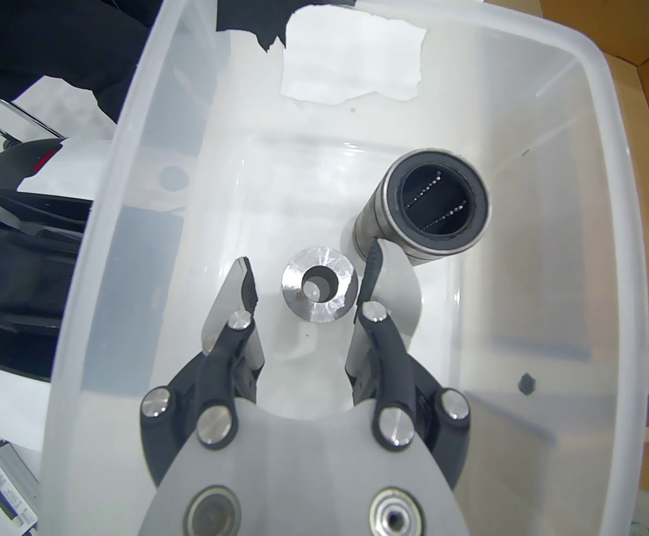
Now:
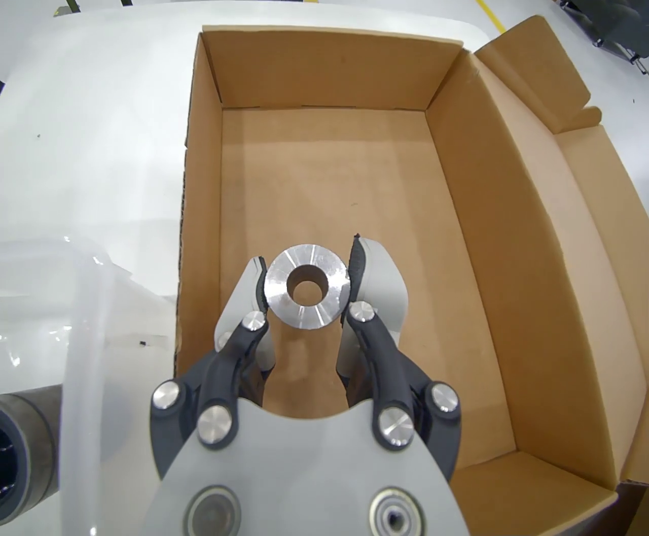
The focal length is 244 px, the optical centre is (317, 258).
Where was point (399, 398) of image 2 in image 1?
on the gripper
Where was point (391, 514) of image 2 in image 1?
on the gripper
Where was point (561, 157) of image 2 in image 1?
out of view
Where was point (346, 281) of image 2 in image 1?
moved
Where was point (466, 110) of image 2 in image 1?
out of view
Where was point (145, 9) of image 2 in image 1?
out of view
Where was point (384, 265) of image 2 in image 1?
moved
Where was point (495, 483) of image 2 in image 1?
out of view
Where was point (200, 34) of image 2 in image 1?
out of view
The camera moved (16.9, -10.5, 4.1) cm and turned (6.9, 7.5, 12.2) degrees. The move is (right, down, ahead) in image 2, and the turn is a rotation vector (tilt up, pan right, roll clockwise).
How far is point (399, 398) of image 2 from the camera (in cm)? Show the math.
Match in image 1: it moves with the camera, so can't triangulate
Depth ≈ 6.3 cm
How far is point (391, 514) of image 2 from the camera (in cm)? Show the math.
Match in image 1: it moves with the camera, so can't triangulate
Depth ≈ 4.4 cm
